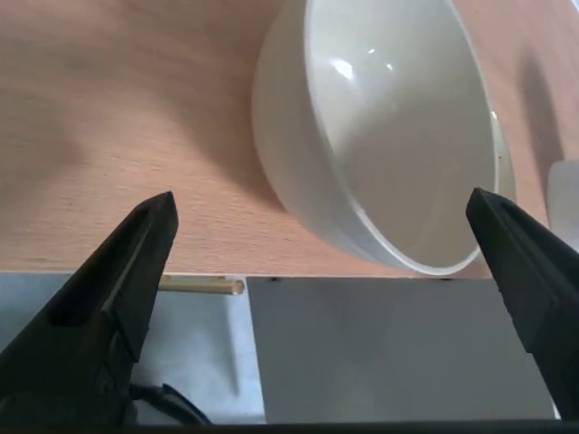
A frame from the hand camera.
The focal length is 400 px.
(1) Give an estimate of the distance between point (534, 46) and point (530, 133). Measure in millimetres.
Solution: 153
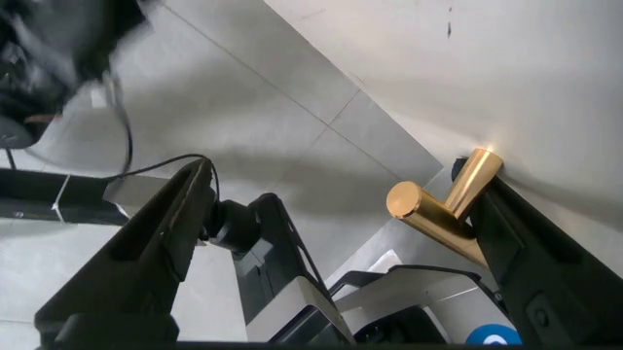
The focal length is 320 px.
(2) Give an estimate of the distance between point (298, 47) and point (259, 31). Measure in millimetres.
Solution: 74
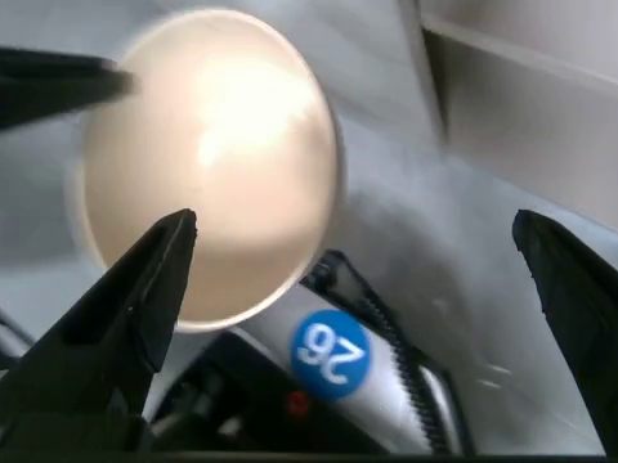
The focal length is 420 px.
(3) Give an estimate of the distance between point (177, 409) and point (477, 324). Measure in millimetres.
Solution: 468
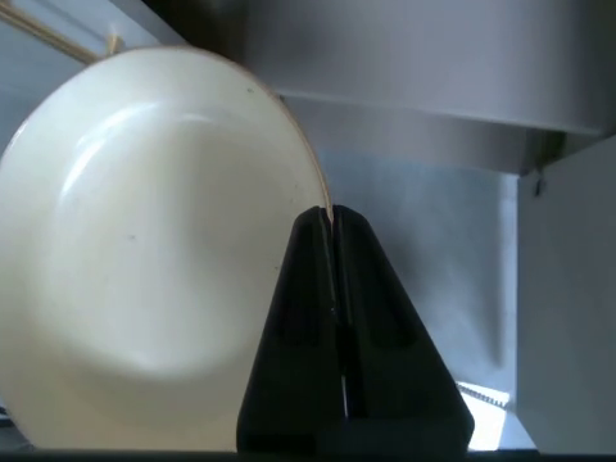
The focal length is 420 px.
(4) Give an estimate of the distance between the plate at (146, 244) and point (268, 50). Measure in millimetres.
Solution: 381
